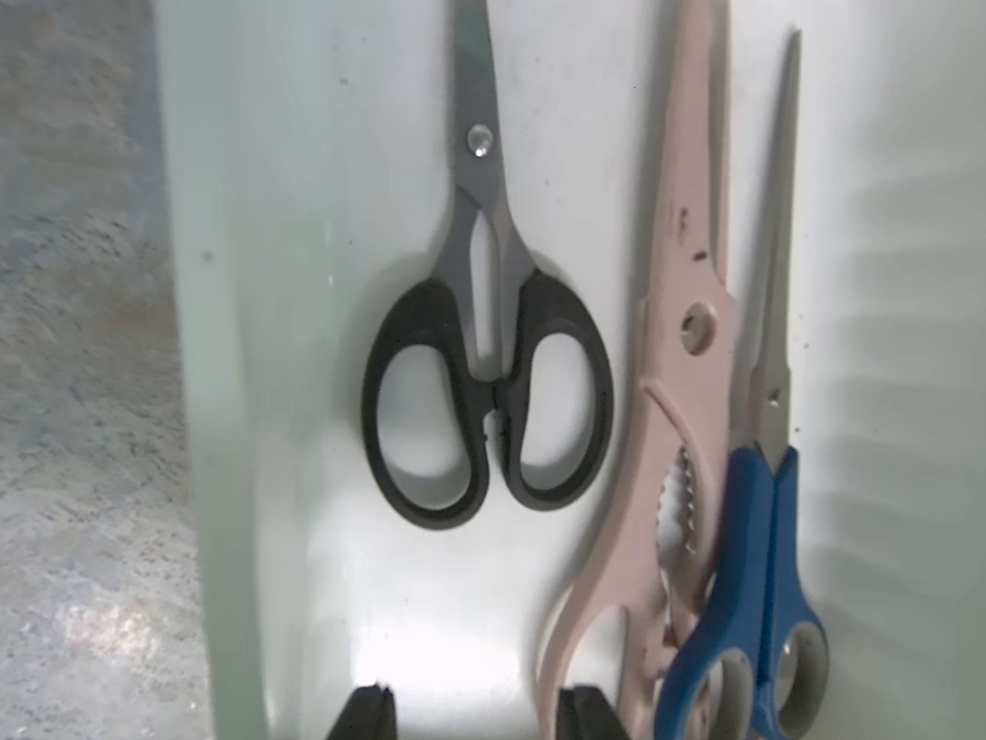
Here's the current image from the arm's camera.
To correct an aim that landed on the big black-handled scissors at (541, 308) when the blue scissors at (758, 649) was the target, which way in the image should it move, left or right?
right

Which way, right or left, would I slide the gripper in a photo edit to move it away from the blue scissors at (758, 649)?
left

